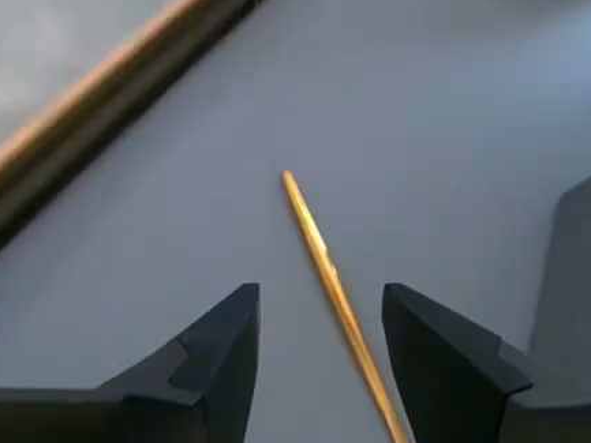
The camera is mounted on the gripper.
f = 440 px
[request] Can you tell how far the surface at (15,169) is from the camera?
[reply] 19.7 centimeters
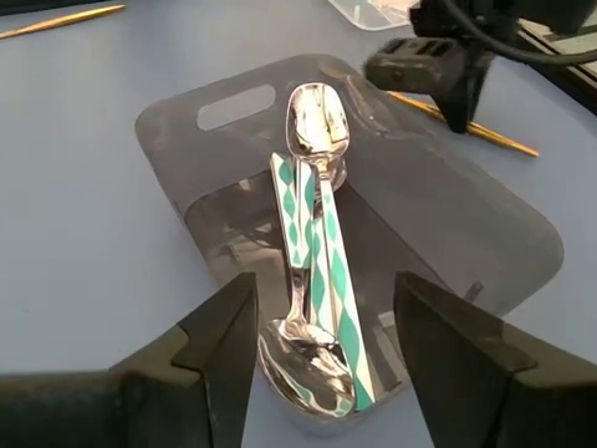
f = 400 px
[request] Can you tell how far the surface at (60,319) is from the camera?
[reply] 23.6 centimeters
